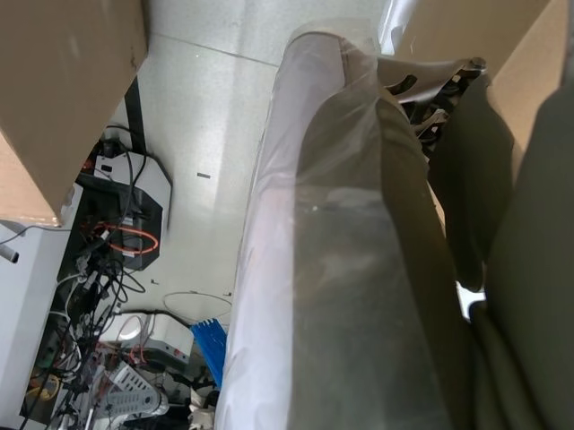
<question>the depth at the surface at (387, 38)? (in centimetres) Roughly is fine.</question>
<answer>around 64 cm</answer>
